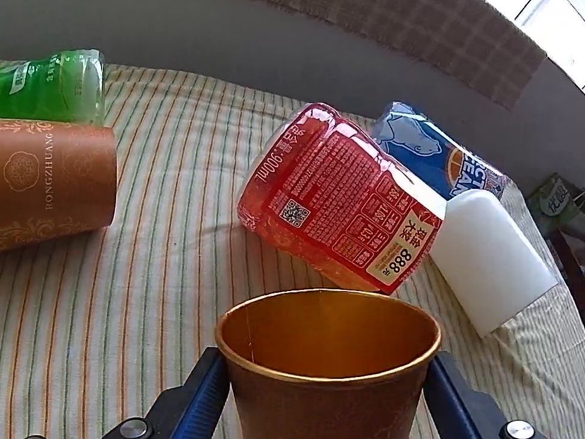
What is the true 3D distance from the brown paper cup located at (329, 423) to the blue-orange bottle located at (437, 153), in inches?
=> 10.1 inches
For the red plastic container, is its width over 9 inches?
=> no
Identify whichever of the blue-orange bottle and the brown paper cup lies farther from the camera.
=> the blue-orange bottle
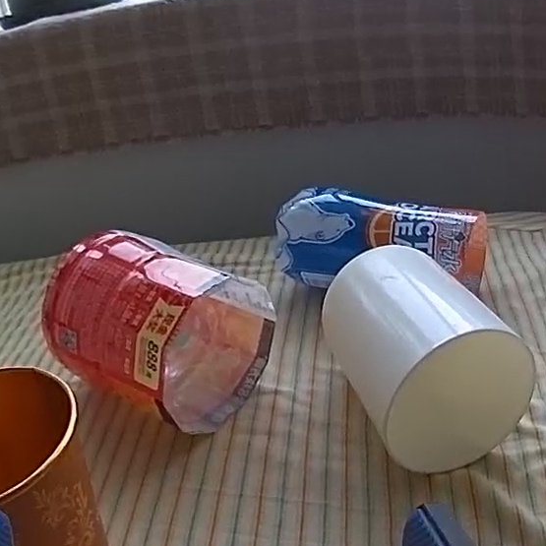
What is the true 3D distance from the white cup located at (427, 374) to the red bottle located at (161, 334), in inches?
=> 4.3 inches
For the red bottle, is its width over 2.1 inches?
=> yes
Identify whichever of the white cup and the red bottle lies farther from the camera.
=> the red bottle
